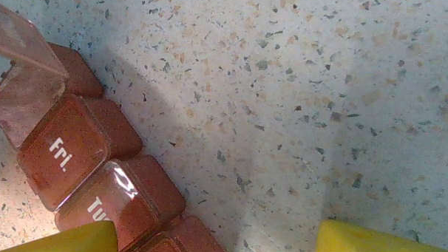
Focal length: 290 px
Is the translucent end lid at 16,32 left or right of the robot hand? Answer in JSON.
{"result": "left"}
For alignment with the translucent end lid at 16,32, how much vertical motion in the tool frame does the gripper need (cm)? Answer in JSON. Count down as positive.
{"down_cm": -5.8}
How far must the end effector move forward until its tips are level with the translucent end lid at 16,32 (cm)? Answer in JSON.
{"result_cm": 3.3}
